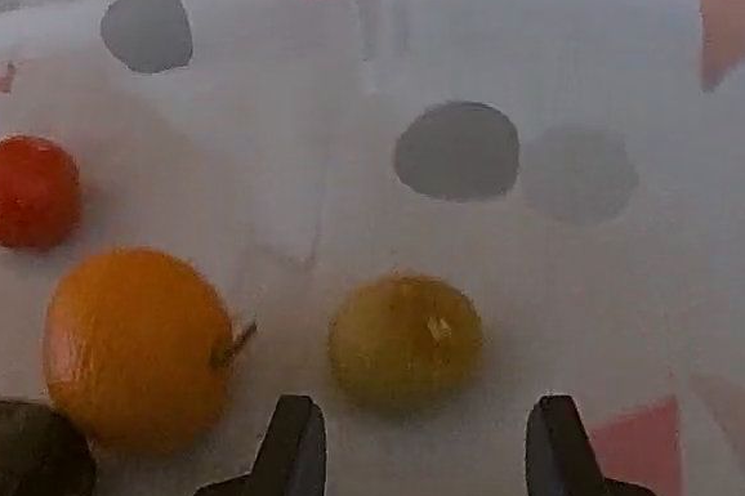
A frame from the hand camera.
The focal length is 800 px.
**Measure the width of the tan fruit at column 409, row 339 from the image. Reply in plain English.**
A gripper closing on the tan fruit at column 409, row 339 needs an opening of about 29mm.

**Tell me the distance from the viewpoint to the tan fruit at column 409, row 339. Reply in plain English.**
The range from the camera to the tan fruit at column 409, row 339 is 141mm.

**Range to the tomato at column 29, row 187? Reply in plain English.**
As far as I can tell, the tomato at column 29, row 187 is 175mm from the camera.

